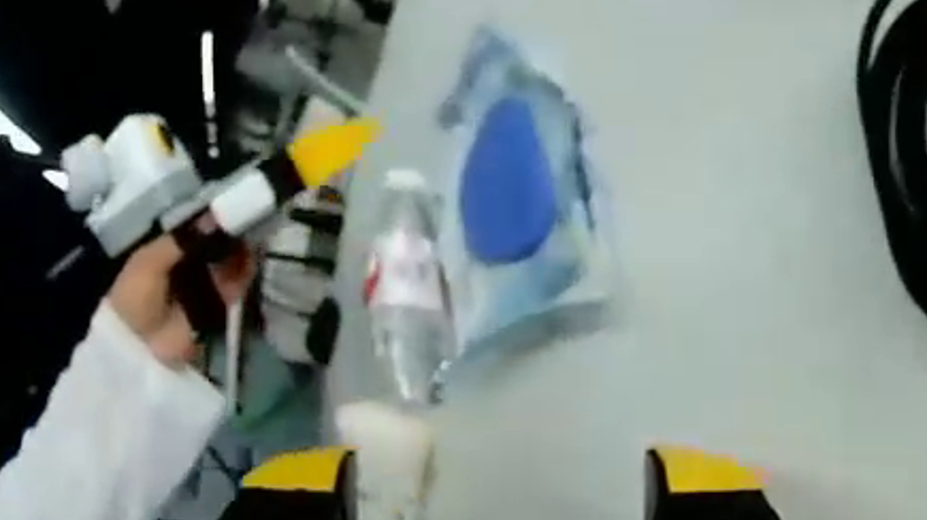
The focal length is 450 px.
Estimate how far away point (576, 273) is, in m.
0.189
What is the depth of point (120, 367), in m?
0.193
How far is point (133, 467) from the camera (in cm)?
19.2
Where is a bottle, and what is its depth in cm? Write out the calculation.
Position in the image: (405, 282)
Edge pixels: (364, 294), (444, 283)
Size in the image = √((444 − 364)² + (294 − 283)²) = 81 px
Physical size ≈ 5.3 cm
Distance = focal length × physical size ÷ size in the image = 450 × 5.3 ÷ 81 = 29.4 cm
